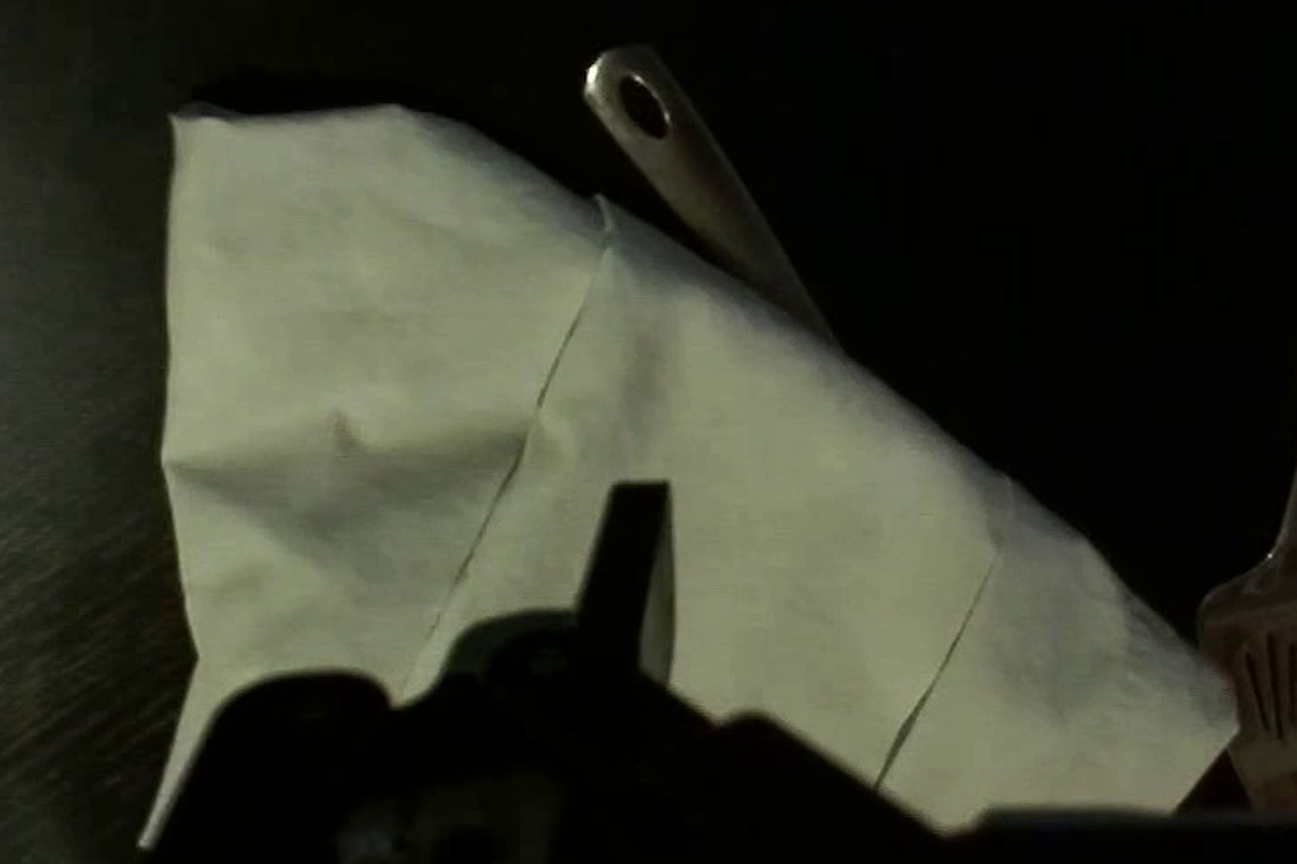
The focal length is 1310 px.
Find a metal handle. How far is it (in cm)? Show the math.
Position in the image: (708, 182)
Edges: (603, 52), (791, 316)
Apparent size = sqrt((791 - 603)**2 + (316 - 52)**2) = 324 px
Real size ~ 8.5 cm
Depth = focal length * real size / apparent size = 1310 * 8.5 / 324 = 34.4 cm
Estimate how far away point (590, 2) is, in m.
0.298
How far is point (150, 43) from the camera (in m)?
0.268
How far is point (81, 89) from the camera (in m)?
0.267
